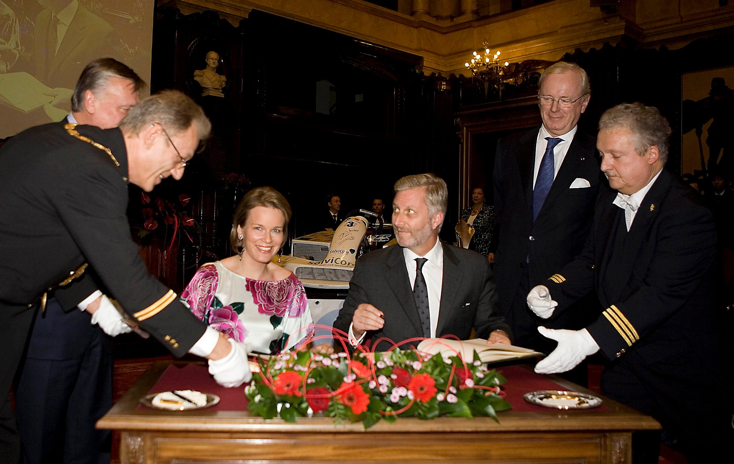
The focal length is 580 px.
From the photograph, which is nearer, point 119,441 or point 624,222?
point 624,222

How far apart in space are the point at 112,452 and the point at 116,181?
2.03m

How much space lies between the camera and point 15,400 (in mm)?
2105

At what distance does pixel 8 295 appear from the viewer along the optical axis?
1669mm

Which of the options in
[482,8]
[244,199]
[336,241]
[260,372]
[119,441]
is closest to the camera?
[260,372]

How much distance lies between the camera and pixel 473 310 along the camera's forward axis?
240 centimetres

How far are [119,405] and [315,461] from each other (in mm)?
509

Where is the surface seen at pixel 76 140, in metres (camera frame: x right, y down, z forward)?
(-0.84, -0.26, 1.68)

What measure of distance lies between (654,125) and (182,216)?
4618 mm

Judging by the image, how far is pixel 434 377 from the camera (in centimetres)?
149

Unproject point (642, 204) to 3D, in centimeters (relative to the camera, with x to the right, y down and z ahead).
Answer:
(98, -10, 207)

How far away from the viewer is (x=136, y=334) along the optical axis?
5500 mm

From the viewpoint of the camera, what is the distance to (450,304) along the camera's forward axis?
235 centimetres

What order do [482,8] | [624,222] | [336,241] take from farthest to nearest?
[482,8]
[336,241]
[624,222]

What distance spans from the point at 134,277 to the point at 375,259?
1133 mm

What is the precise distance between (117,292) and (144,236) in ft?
13.1

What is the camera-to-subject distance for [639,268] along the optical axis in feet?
6.75

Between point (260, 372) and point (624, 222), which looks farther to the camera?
point (624, 222)

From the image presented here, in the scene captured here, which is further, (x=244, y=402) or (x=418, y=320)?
(x=418, y=320)

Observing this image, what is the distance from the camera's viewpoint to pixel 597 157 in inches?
103

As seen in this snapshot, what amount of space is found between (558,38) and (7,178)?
9.13m

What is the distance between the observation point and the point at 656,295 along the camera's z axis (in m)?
1.91

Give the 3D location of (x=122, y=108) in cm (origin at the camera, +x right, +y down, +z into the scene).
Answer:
(-101, -51, 240)
